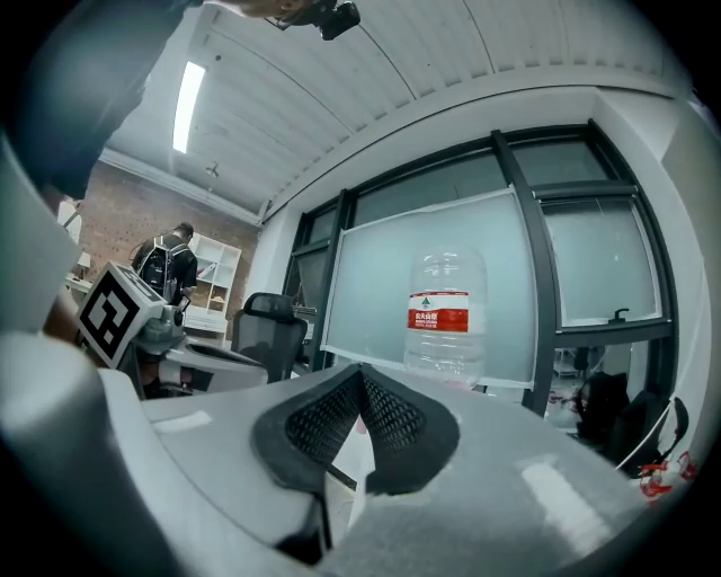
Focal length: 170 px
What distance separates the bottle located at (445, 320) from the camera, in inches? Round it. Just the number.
15

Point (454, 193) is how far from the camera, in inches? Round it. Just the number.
47

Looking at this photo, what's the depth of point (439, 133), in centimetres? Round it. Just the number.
106

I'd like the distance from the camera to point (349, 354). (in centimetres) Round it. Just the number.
136

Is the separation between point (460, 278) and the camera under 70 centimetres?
yes

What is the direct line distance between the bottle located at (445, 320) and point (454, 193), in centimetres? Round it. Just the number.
128

